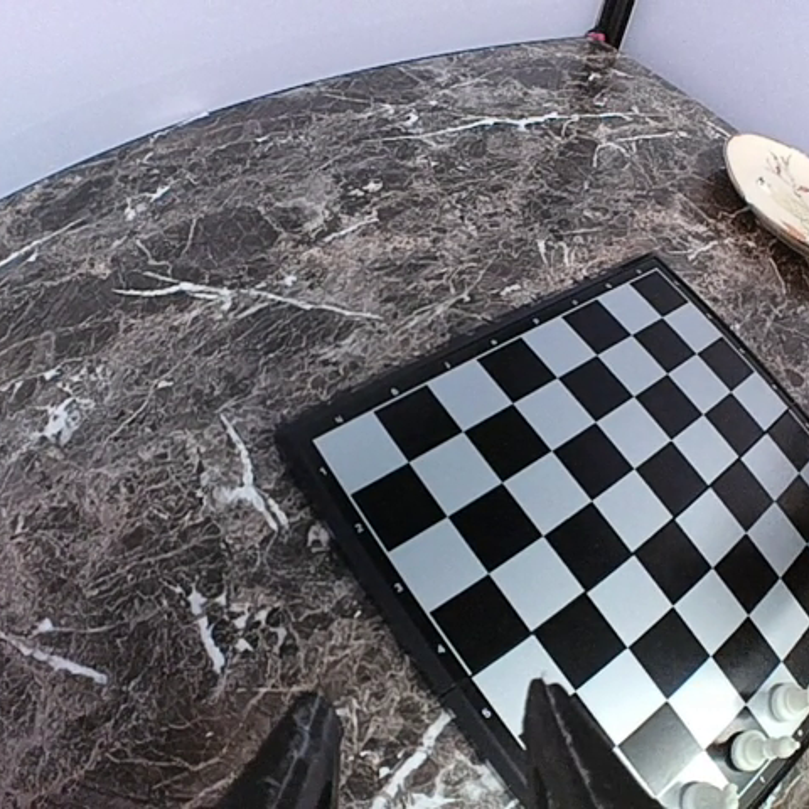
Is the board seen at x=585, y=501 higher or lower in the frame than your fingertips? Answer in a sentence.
The board seen at x=585, y=501 is higher in the frame.
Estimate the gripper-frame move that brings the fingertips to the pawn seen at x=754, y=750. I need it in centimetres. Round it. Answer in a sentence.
For the tool tip to get to the pawn seen at x=754, y=750, move it 15 cm to the right, 13 cm down and 6 cm forward.
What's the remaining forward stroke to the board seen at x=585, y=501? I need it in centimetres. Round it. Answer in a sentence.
Measured along the approach axis, the fingertips are short of the board seen at x=585, y=501 by 16 cm.
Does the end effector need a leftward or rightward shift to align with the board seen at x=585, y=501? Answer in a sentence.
Relative to the gripper, the board seen at x=585, y=501 is on the right.
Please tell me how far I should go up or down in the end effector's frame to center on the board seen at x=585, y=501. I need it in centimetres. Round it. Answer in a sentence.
The gripper's vertical error to the board seen at x=585, y=501, expressed in its own frame, is 6 cm down.
